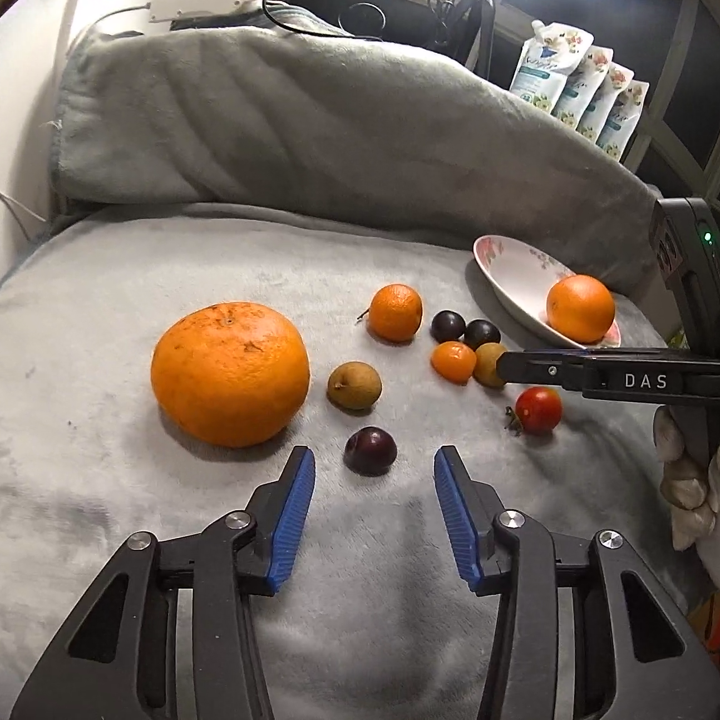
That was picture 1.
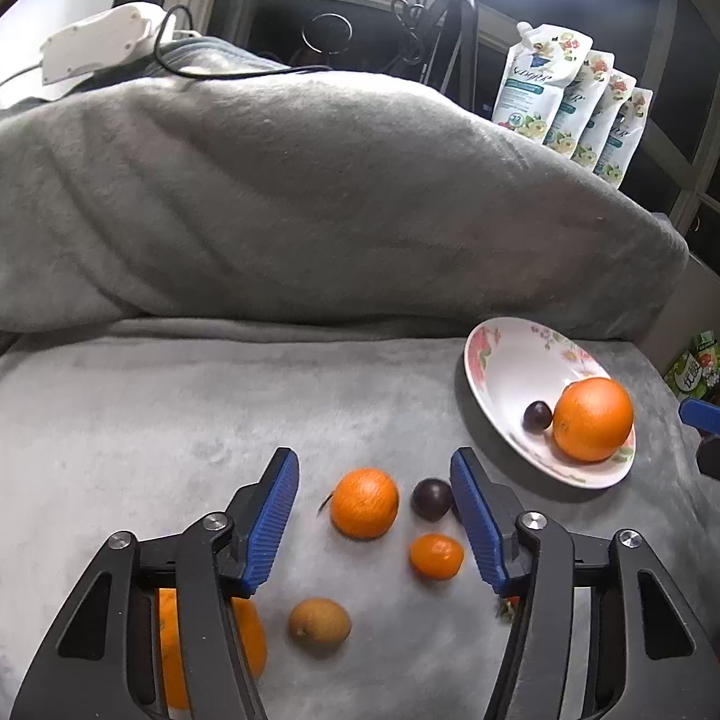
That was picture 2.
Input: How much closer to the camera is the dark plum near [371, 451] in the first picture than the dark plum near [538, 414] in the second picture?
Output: 9.3 centimetres
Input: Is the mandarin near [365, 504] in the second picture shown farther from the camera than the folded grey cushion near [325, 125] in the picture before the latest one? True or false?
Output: False
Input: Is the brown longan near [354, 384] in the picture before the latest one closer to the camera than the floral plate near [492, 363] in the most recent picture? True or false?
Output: True
